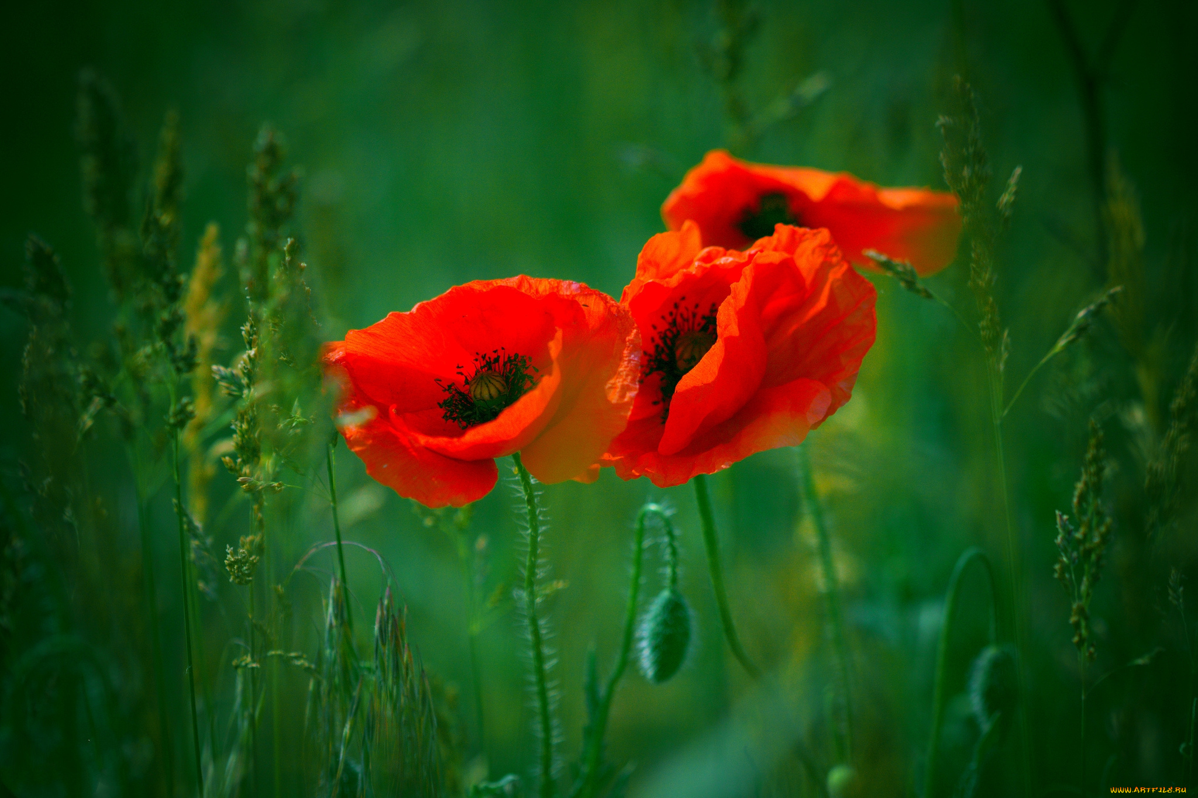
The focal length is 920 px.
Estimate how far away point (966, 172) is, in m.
0.176
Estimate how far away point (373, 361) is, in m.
0.193
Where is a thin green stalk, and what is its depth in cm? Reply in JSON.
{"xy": [832, 604], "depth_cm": 23.8}
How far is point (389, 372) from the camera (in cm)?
19.5
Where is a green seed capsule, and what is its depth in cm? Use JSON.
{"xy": [664, 635], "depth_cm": 21.6}
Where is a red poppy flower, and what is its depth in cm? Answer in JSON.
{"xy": [486, 387], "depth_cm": 19.4}
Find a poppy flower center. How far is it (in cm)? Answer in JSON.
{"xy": [680, 346], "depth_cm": 21.6}
